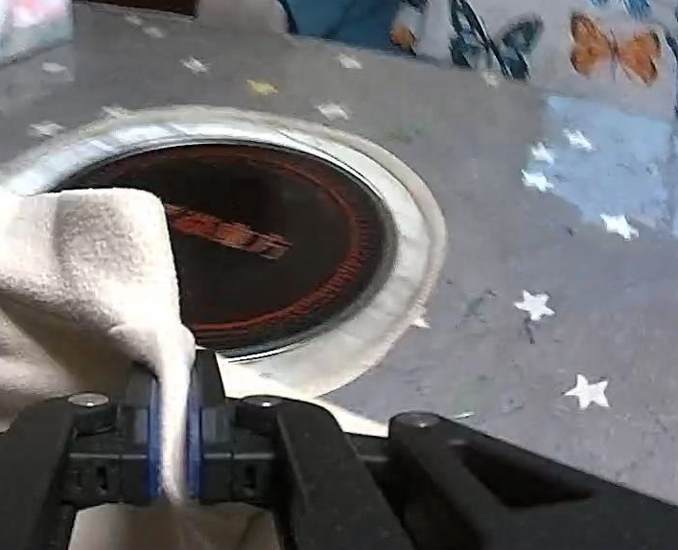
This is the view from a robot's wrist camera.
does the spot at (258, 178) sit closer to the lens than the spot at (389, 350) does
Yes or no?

no

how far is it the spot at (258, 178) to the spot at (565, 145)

25.8 centimeters

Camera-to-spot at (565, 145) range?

56.3 centimeters

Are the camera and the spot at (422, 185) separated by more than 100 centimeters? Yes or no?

no

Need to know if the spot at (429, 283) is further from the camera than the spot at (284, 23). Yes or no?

no

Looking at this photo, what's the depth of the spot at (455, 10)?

151.4 centimeters

